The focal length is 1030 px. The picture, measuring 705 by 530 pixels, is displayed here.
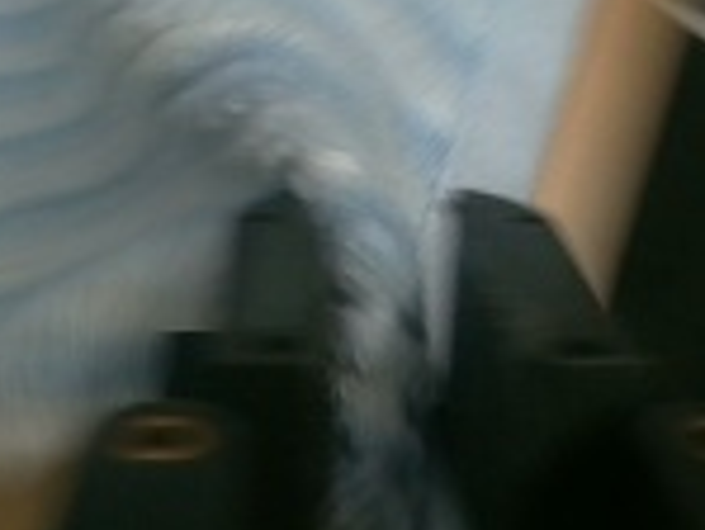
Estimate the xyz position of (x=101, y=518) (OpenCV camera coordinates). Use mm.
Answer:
(-16, 16, 65)

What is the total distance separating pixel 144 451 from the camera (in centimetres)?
7.3

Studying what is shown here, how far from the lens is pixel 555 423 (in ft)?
0.259

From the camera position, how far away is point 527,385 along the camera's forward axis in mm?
80

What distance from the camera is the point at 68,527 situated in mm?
64

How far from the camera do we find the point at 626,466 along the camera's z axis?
0.076 m

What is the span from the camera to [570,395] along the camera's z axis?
3.13 inches

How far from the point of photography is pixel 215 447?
2.84 inches

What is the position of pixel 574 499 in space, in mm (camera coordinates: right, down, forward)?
(17, 18, 80)

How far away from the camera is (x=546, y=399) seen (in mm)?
79

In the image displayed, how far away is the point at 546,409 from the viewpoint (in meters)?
0.079
